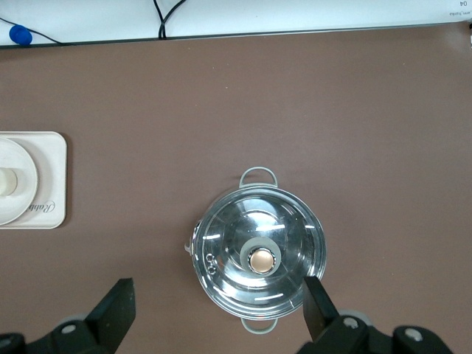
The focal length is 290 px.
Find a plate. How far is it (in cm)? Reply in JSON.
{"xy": [15, 158], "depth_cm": 65.0}
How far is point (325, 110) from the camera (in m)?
0.658
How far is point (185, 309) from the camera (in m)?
0.644
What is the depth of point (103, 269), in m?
0.646
